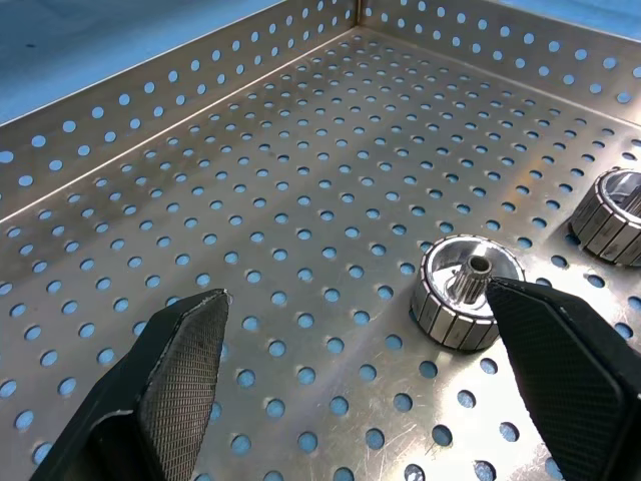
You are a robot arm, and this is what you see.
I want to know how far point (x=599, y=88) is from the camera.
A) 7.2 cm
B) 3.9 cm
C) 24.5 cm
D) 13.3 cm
C)
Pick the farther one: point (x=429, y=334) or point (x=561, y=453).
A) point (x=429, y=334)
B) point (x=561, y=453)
A)
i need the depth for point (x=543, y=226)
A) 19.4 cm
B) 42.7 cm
A)
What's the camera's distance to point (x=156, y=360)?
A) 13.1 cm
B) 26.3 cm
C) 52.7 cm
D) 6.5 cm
D)
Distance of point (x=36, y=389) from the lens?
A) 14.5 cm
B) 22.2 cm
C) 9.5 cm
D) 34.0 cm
A)
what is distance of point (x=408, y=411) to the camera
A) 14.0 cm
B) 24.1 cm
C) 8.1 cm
A)
